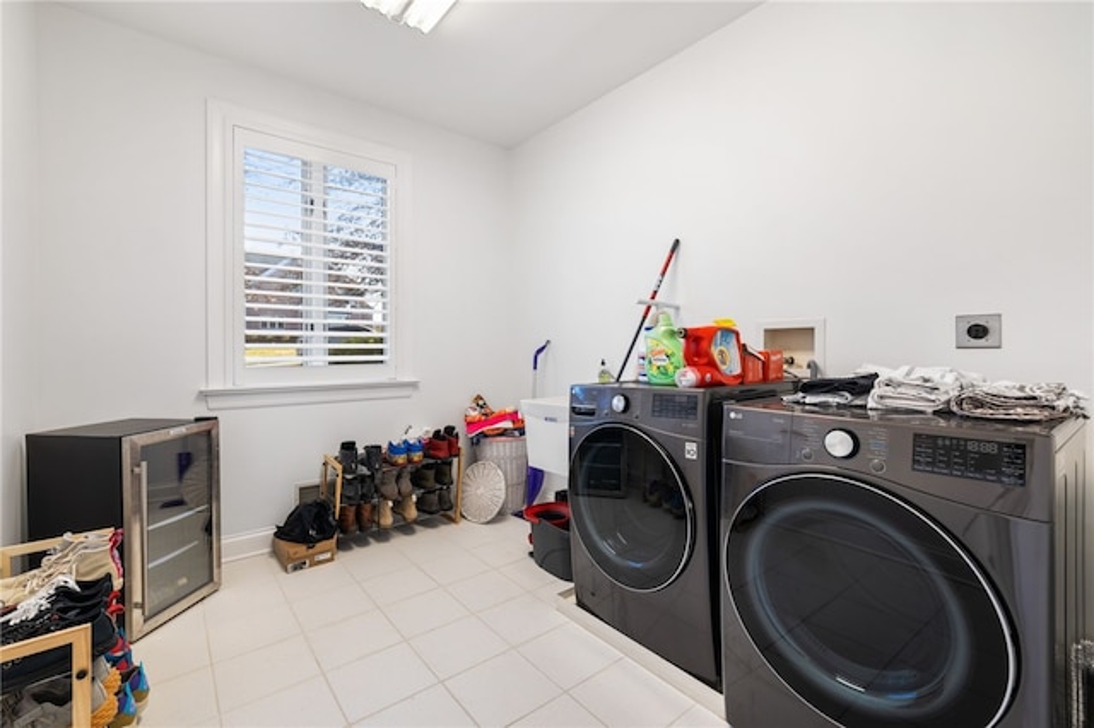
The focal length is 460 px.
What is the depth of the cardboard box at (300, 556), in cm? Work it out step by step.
Edge pixels: (272, 550), (337, 550)
Physical span ≈ 33.8 cm
Span in the image = 337 - 272 = 65 px
Distance = focal length * physical span / span in the image = 460 * 33.8 / 65 = 239.2 cm
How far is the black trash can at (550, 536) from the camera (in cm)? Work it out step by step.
Edge pixels: (556, 500), (560, 580)
Physical span ≈ 40.0 cm
Span in the image = sqrt((560 - 556)^2 + (580 - 500)^2) = 80 px
Distance = focal length * physical span / span in the image = 460 * 40.0 / 80 = 230.0 cm
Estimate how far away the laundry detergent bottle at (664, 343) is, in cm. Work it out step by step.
Edge pixels: (664, 309), (665, 385)
Physical span ≈ 29.0 cm
Span in the image = sqrt((665 - 664)^2 + (385 - 309)^2) = 76 px
Distance = focal length * physical span / span in the image = 460 * 29.0 / 76 = 175.5 cm
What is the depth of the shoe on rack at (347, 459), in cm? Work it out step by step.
Edge pixels: (347, 440), (348, 474)
Physical span ≈ 19.6 cm
Span in the image = sqrt((348 - 347)^2 + (474 - 440)^2) = 34 px
Distance = focal length * physical span / span in the image = 460 * 19.6 / 34 = 265.2 cm
